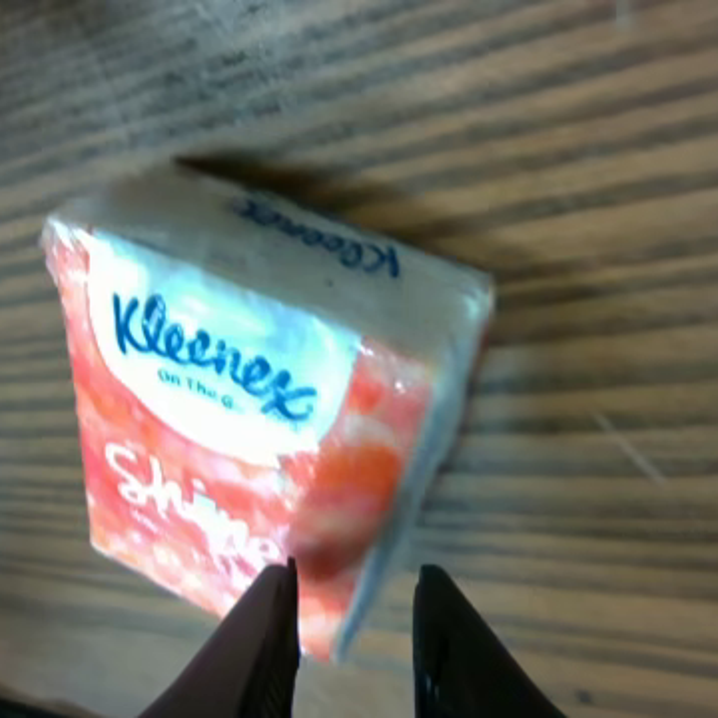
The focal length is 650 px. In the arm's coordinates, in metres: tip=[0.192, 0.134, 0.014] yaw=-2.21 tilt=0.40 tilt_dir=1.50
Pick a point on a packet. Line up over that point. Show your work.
Packet: pixel (274, 332)
Going straight down, the gripper lands at: (353, 595)
Error right in the picture ≈ -0.010 m
Error up in the picture ≈ 0.042 m
Picture right, in the arm's axes = (cos(yaw), sin(yaw)) = (cos(-2.21), sin(-2.21)) = (-0.597, -0.803)
Picture up, in the arm's axes = (-sin(yaw), cos(yaw)) = (0.803, -0.597)
Move = error right × picture right + error up × picture up = -0.010 × (-0.597, -0.803) + 0.042 × (0.803, -0.597) = (0.040, -0.017) m
Goal = tip + move = (0.192, 0.134) + (0.040, -0.017) = (0.232, 0.117) m
Length of the move = √(0.040² + (-0.017)²) = 0.043 m
Lined up already (within 0.02 m)? 0.043 ≥ 0.02, so no
